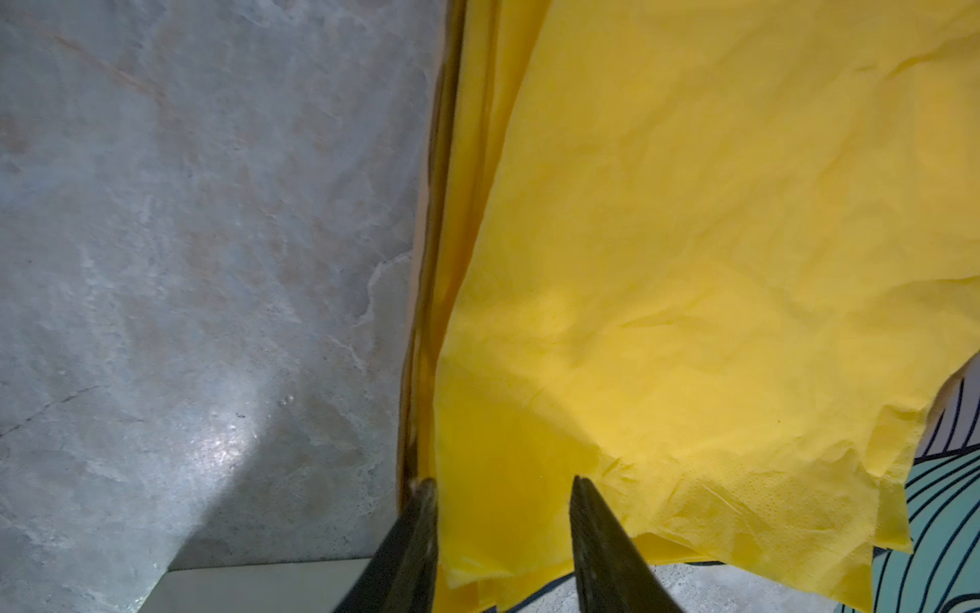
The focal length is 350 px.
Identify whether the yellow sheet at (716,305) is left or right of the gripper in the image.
right
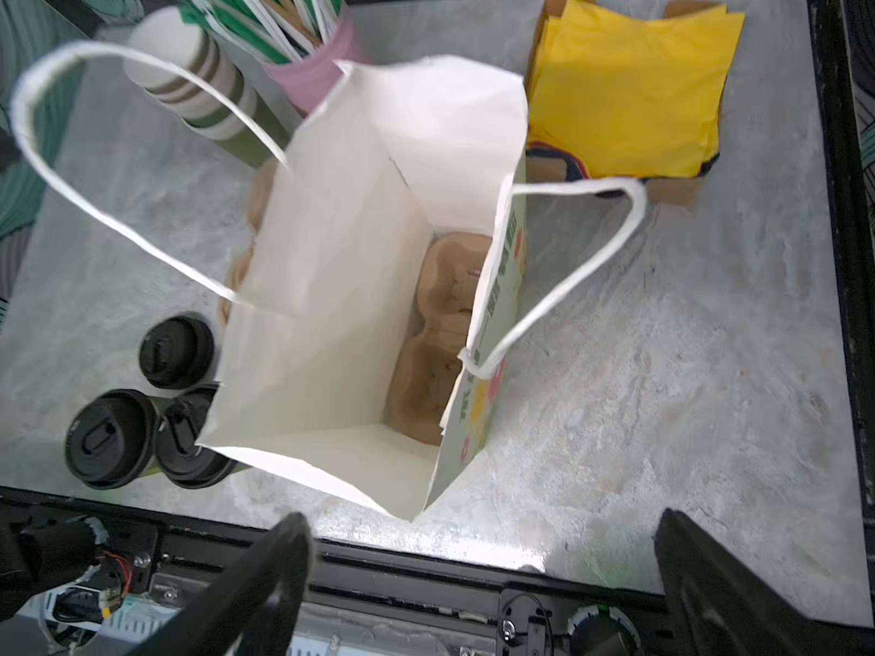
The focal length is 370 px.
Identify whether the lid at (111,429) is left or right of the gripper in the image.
left
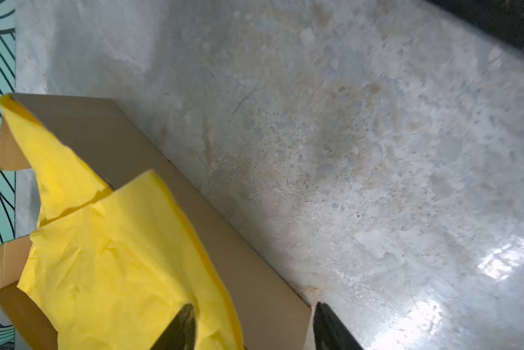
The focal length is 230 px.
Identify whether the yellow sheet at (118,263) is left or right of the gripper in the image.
left
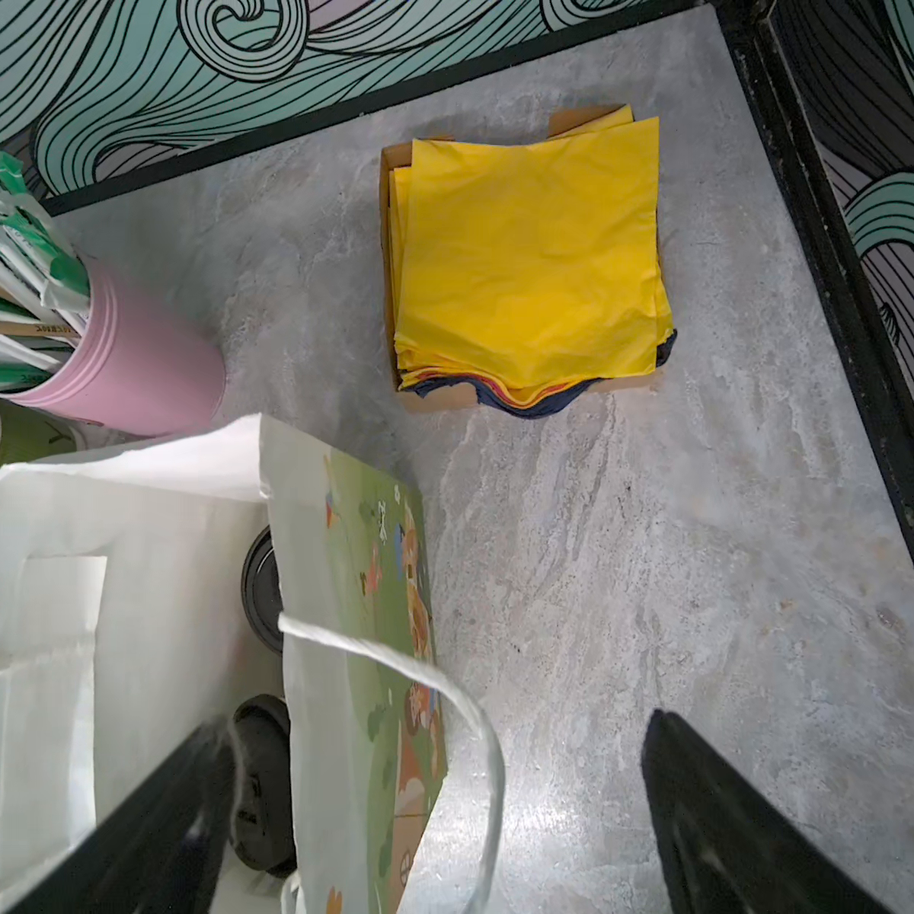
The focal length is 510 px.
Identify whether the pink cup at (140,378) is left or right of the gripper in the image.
left
